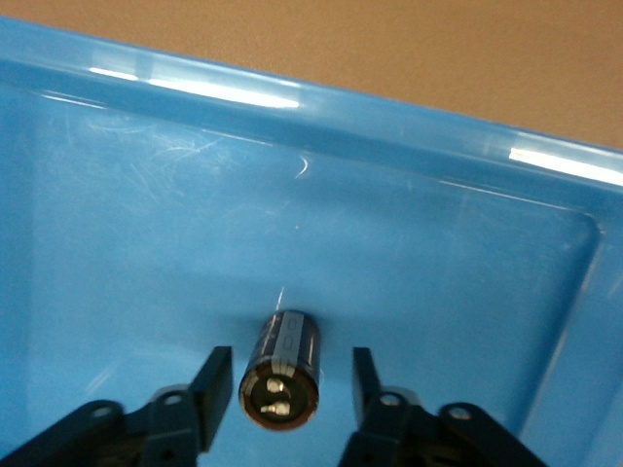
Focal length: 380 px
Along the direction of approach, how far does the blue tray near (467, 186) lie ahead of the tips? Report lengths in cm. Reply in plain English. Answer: 0.7 centimetres from the fingertips.
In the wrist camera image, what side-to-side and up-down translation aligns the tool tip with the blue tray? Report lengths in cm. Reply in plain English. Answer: About 7.7 centimetres to the right and 8.4 centimetres up.
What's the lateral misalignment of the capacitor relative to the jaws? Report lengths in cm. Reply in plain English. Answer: My estimate is 0.1 centimetres to the left.
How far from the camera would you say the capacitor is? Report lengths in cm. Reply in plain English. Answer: About 13.6 centimetres.
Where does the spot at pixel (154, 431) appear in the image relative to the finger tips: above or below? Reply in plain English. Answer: In the image, the spot at pixel (154, 431) is below the finger tips.
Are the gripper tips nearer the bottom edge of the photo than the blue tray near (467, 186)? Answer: Yes.
